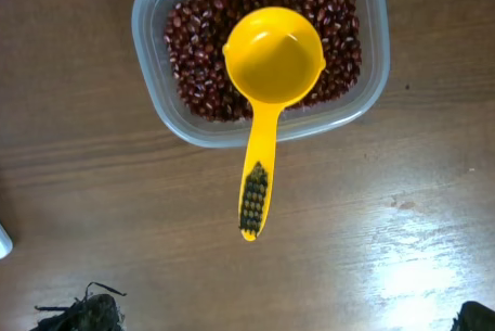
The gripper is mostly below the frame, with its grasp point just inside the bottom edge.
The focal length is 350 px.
How far does the hand need to go straight ahead to be even with the bowl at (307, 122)? (in millimetres) Answer in JSON. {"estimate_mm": 177}
The bowl, left or right of the fingertips, and how much? (in millimetres) Answer in JSON. Use signs: + is right. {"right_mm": 11}
Aligning with the yellow scoop. Lateral correction? Vertical correction? (in millimetres) Answer in JSON. Use signs: + is right and up. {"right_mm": -13, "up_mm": 58}
